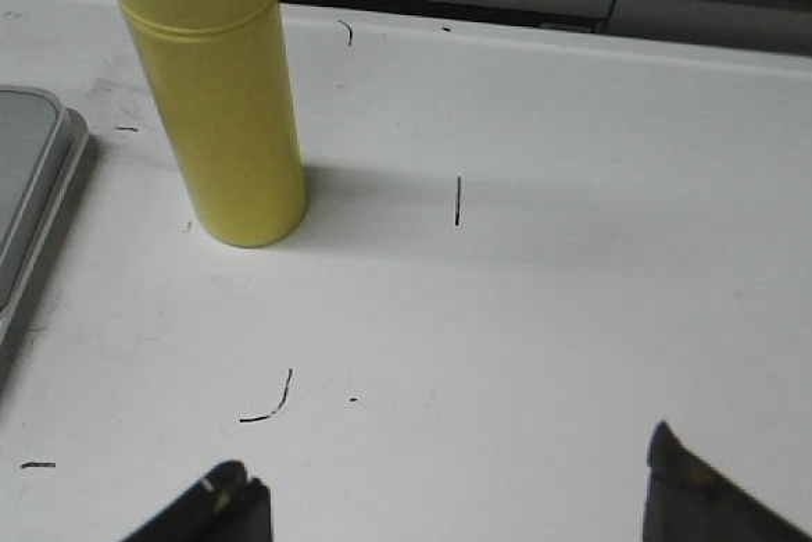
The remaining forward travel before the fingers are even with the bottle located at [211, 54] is 19.4 cm.
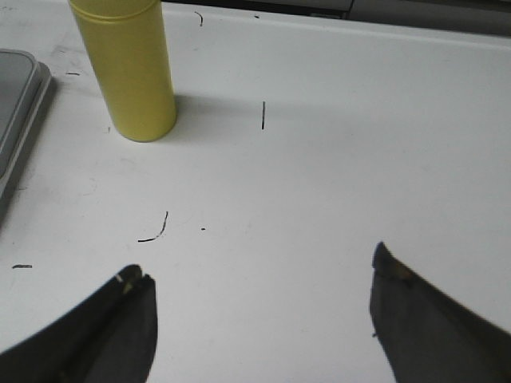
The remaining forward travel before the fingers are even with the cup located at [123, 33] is 19.7 cm.
